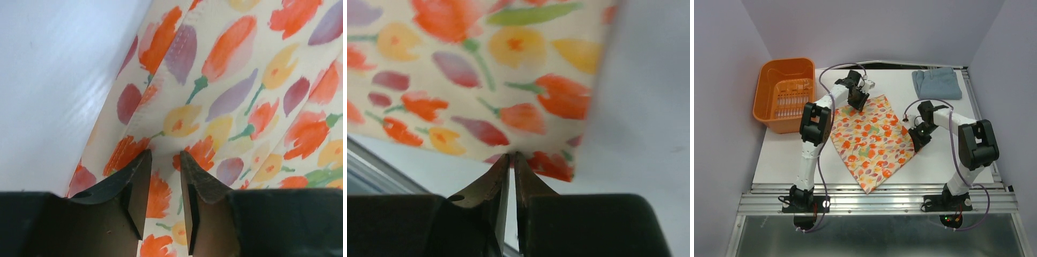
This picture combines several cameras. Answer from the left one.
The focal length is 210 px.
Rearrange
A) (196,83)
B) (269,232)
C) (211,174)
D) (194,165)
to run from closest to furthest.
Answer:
(269,232) → (194,165) → (196,83) → (211,174)

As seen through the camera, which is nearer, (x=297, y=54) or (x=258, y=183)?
(x=297, y=54)

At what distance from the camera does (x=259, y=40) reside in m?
0.12

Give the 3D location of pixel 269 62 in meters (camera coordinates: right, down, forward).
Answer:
(0.061, -0.043, 0.130)

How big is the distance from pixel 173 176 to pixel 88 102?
0.08 metres

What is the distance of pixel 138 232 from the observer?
0.327 feet

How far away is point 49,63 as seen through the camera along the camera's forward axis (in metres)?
0.12

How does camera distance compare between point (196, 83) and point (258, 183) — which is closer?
point (196, 83)

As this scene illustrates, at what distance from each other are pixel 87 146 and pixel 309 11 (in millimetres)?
161

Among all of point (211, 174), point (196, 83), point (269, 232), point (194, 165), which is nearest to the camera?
point (269, 232)

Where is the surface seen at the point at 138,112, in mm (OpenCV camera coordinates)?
(-22, -12, 134)

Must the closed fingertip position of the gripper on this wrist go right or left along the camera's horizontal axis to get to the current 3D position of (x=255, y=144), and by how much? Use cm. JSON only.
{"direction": "right", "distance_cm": 6.6}

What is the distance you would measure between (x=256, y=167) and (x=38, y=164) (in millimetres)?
160

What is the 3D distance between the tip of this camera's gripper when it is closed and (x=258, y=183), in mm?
81

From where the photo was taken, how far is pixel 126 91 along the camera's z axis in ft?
0.42

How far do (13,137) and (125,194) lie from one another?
4.24 inches

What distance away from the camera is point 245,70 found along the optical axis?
5.13 inches

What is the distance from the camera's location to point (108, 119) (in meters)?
0.14

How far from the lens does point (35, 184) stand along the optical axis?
0.15 metres

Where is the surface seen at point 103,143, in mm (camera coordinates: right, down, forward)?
(-47, 8, 141)

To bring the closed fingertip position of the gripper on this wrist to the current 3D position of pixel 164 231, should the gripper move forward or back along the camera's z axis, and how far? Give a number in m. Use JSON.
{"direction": "forward", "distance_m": 0.026}

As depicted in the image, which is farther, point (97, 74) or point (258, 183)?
point (258, 183)

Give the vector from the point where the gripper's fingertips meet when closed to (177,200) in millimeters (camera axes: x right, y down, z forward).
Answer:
(9, 38, 15)

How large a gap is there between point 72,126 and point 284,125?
0.15 meters

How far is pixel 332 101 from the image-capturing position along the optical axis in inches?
5.76

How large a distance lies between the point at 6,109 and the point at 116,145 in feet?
0.23

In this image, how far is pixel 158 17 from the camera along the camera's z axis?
0.378ft
